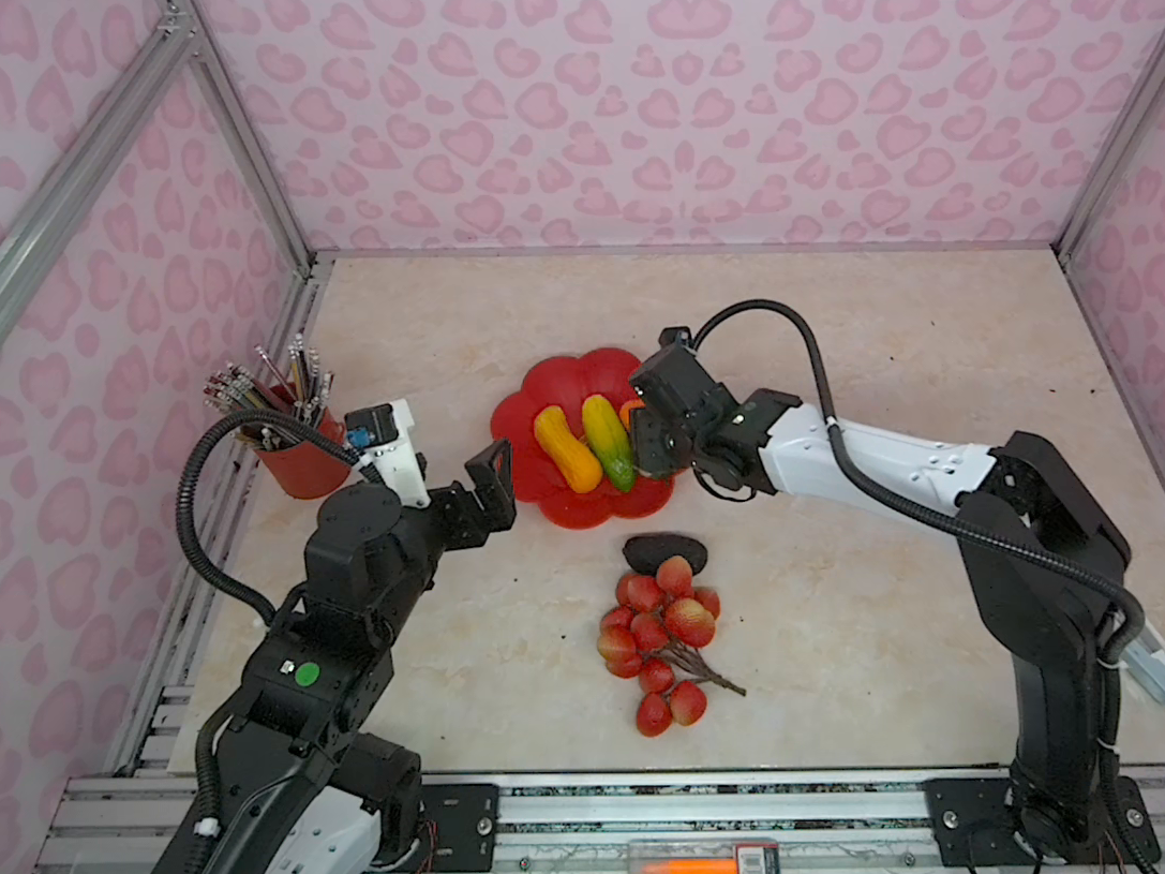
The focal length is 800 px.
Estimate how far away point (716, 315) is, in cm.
82.0
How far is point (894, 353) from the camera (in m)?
1.11
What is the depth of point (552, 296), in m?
1.19
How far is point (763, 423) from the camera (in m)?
0.66
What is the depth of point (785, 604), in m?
0.90
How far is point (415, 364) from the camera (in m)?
1.11
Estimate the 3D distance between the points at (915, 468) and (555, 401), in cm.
56.7
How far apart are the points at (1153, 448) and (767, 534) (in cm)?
55.1
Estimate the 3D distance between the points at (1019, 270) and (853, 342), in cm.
30.4
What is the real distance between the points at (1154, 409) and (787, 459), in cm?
73.6
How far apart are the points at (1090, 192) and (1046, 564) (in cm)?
91.6
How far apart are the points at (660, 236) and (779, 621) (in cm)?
60.9
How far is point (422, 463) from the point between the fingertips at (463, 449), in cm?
4.6
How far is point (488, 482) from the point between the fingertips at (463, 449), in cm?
9.7
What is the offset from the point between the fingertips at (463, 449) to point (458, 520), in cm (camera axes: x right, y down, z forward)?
1.7, 4.3, -9.6
